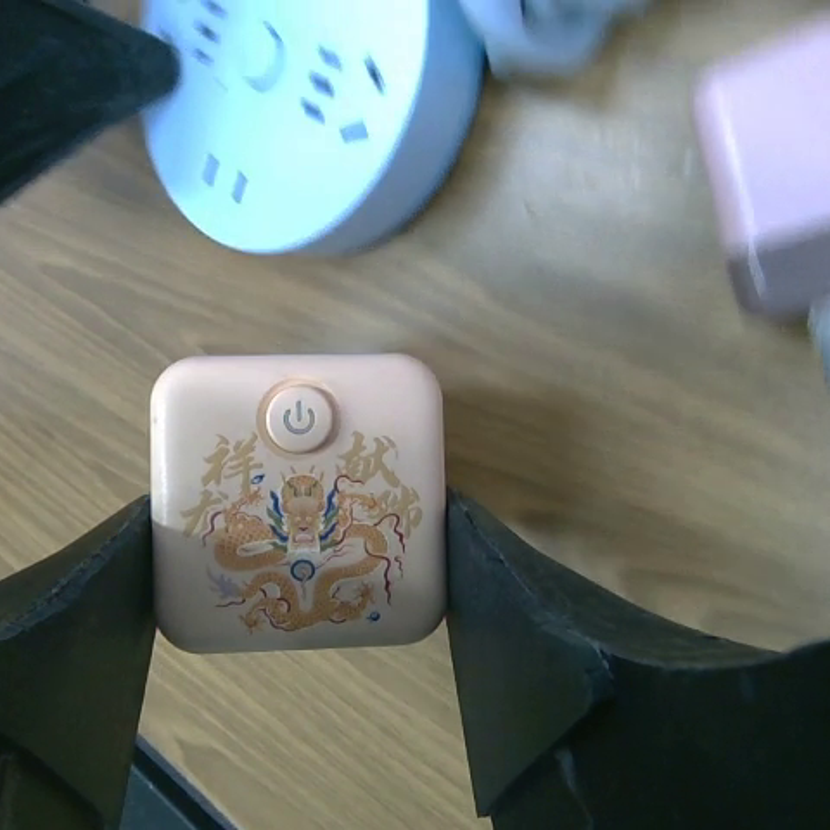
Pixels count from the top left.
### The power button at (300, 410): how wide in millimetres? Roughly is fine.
12

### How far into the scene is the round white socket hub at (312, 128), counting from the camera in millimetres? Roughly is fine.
170

